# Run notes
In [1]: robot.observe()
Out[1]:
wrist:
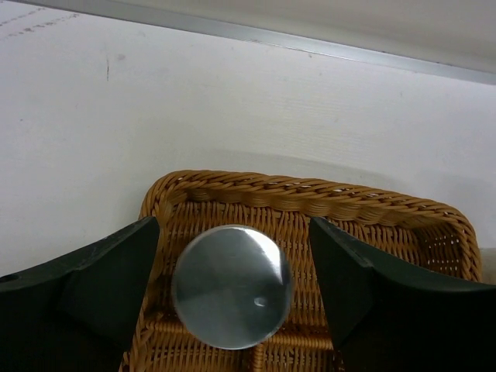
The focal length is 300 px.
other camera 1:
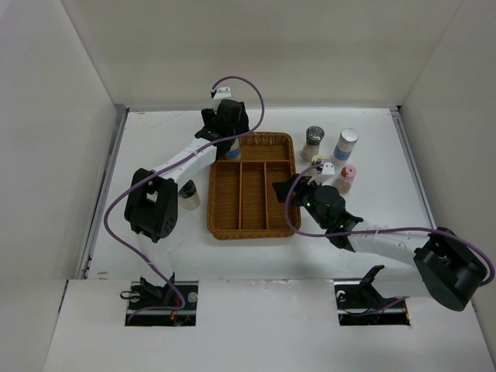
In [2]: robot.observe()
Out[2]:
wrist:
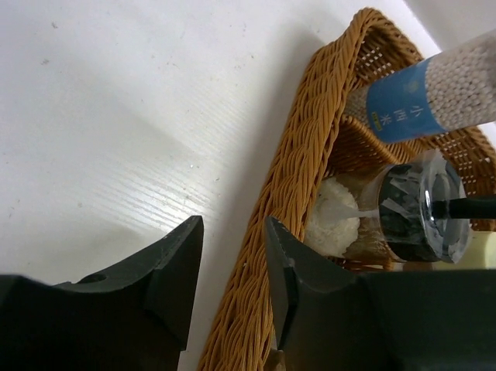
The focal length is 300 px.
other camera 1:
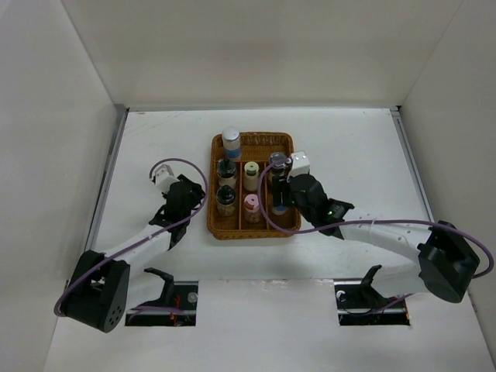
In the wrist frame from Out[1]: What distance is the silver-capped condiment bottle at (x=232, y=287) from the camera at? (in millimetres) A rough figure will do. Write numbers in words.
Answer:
One hundred forty-three millimetres.
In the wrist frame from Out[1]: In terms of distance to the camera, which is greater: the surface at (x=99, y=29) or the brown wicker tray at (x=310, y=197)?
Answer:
The surface at (x=99, y=29).
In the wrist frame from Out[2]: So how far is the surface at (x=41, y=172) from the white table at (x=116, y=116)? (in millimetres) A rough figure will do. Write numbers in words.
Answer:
Fifty-six millimetres.
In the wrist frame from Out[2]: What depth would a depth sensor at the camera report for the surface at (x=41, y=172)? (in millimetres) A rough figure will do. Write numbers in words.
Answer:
One hundred seventy millimetres.
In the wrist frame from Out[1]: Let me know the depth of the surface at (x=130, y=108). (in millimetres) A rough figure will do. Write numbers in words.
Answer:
Three hundred seventeen millimetres.
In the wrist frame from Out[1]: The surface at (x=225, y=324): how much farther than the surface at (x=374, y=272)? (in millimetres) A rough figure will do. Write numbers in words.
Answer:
Sixty-one millimetres.
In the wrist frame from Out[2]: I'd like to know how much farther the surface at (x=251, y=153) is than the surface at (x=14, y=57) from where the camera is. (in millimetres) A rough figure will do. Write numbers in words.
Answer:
Seventy-nine millimetres.
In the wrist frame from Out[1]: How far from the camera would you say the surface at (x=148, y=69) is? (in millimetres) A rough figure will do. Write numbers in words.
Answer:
Three hundred twenty-eight millimetres.
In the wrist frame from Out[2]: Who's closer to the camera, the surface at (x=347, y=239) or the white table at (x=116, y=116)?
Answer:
The white table at (x=116, y=116).
